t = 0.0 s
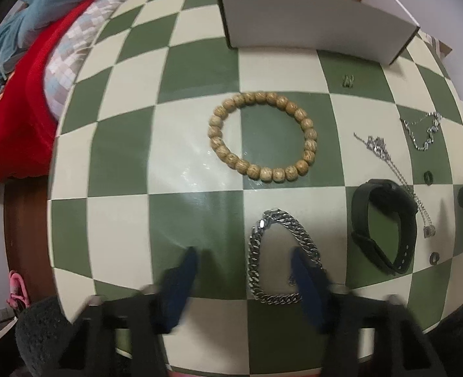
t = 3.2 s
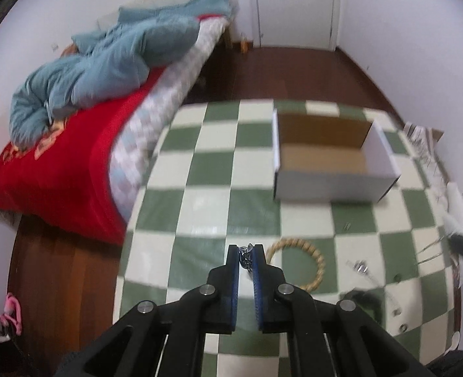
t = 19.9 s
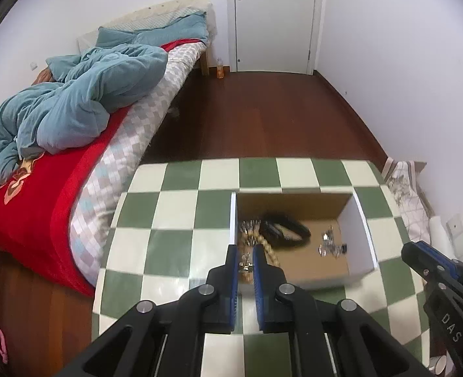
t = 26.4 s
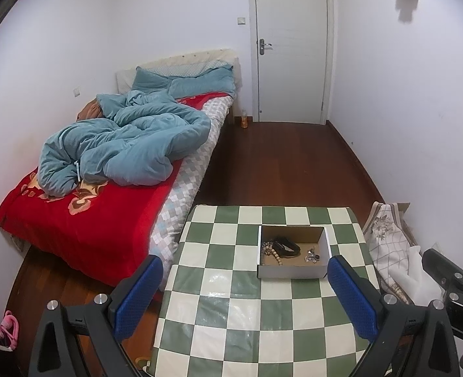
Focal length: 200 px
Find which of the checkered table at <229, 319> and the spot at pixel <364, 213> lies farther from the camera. The spot at pixel <364, 213>
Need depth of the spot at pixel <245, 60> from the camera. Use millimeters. 1932 mm
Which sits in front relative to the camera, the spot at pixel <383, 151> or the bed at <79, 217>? The bed at <79, 217>
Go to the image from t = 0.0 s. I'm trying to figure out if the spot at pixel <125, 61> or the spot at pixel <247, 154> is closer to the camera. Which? The spot at pixel <247, 154>
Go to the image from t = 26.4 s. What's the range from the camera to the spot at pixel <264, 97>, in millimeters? 2213 mm
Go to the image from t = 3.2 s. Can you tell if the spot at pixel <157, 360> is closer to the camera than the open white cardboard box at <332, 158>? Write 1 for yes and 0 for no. 1
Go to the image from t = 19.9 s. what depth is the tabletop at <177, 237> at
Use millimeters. 308 mm
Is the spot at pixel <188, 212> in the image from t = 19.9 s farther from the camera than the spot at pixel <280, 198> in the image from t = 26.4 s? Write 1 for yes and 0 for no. 0
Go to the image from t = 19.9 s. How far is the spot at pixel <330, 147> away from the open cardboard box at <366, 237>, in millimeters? 1053 mm
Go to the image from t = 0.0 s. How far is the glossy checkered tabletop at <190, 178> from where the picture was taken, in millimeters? 147 mm
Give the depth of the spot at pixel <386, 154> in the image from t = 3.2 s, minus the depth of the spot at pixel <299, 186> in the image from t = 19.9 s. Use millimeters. -128 mm
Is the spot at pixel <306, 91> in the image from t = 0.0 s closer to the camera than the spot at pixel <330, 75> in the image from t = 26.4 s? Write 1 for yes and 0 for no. 1
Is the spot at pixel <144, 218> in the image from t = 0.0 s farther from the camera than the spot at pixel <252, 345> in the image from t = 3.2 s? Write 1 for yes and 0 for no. 0
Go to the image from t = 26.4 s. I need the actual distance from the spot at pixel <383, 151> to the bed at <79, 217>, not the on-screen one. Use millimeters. 1784 mm
